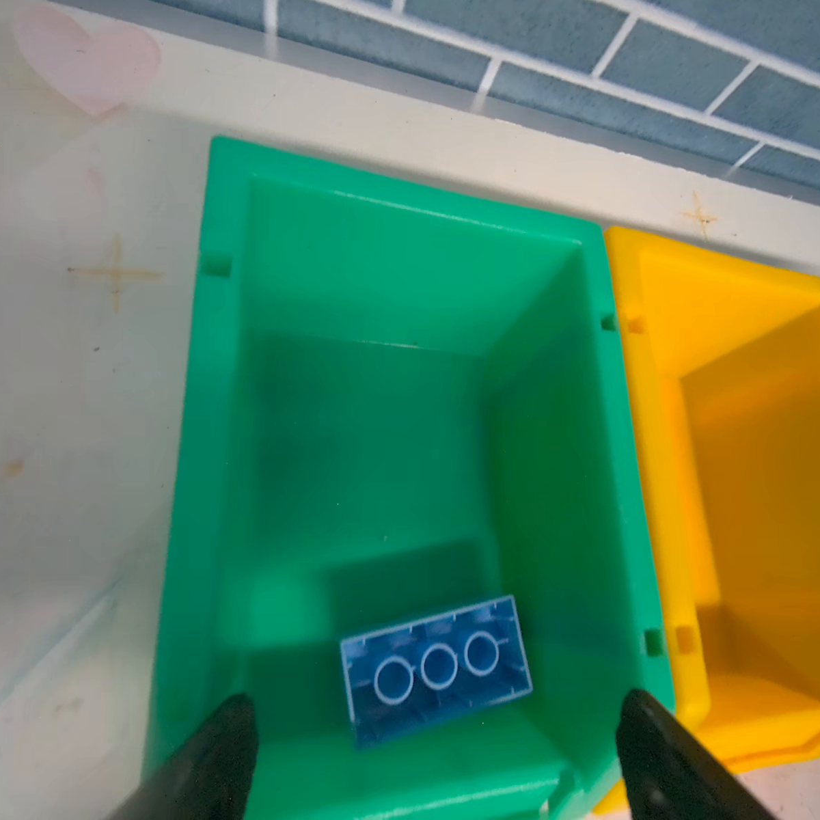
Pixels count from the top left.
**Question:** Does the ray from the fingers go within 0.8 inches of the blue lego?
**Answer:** No

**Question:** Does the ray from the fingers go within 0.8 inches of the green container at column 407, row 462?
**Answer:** Yes

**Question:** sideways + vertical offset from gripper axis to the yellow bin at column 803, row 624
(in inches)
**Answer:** Right: 6.3 inches, down: 2.4 inches

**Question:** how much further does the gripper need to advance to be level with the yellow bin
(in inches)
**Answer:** Roughly 3.1 inches

